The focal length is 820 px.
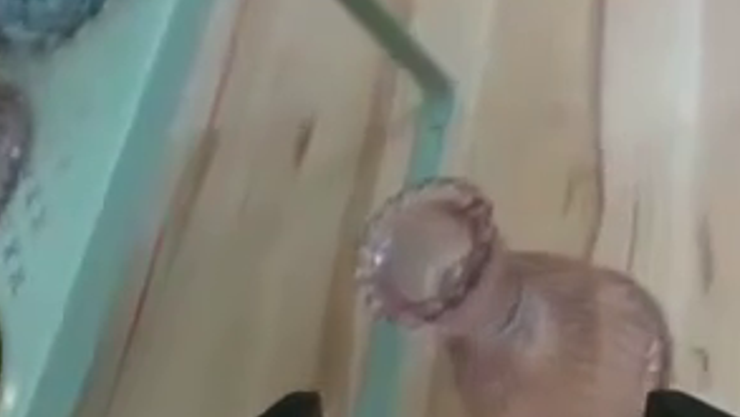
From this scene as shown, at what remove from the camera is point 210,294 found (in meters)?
0.374

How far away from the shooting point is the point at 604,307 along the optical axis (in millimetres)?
248

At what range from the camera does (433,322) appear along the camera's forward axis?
0.192 meters

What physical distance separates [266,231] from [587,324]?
176 mm

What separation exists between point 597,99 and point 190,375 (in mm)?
202

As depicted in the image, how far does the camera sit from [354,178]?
1.173ft

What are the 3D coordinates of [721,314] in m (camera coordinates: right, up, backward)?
(0.106, -0.032, -0.241)

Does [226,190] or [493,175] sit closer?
[493,175]

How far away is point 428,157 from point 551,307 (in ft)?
0.400

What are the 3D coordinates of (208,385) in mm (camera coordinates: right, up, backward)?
(-68, -75, -346)

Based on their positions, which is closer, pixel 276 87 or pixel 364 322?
pixel 364 322

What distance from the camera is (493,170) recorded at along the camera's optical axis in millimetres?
318

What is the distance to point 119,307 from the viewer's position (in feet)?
1.336

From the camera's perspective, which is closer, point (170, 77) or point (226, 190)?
point (170, 77)

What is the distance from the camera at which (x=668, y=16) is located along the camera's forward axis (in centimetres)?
30.7

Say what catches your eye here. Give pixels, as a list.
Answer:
- ribbed pink glass holder (526, 347)

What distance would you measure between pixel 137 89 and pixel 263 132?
0.193 m

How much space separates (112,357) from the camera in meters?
0.391
